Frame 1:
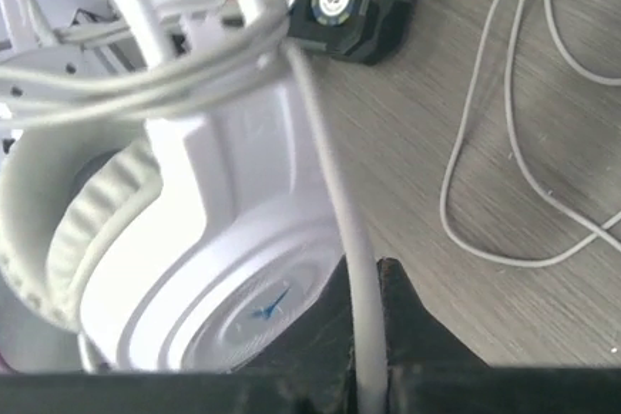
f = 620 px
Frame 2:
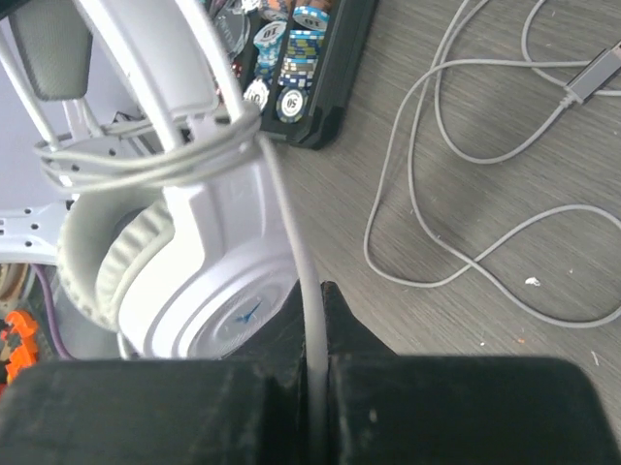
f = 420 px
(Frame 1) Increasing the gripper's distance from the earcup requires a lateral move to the right.
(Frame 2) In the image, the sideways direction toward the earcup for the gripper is left.
